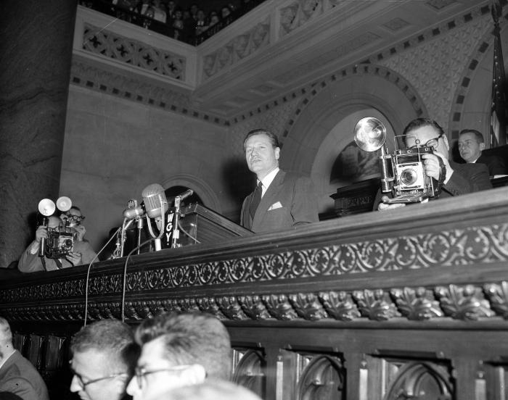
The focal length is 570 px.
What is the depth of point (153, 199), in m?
2.941
